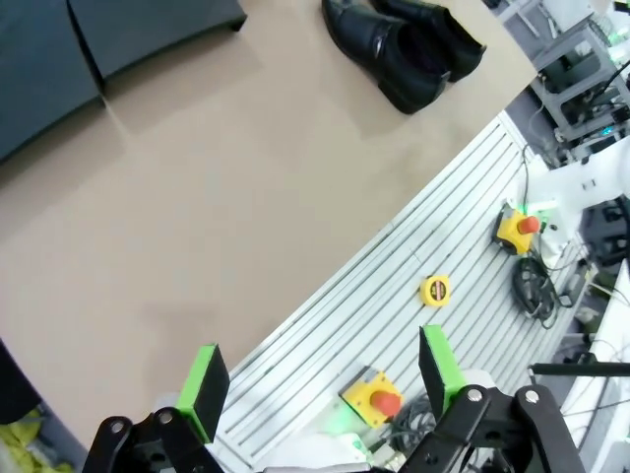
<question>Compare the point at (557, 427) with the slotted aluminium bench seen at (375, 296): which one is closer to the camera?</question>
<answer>The point at (557, 427).</answer>
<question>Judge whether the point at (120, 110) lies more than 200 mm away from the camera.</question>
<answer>Yes.</answer>
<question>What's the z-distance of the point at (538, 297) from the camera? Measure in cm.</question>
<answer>Roughly 73.6 cm.</answer>
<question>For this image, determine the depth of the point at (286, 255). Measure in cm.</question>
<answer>Roughly 45.0 cm.</answer>
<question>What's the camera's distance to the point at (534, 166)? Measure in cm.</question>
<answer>Roughly 84.0 cm.</answer>
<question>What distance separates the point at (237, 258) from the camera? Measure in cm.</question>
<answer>Roughly 42.9 cm.</answer>
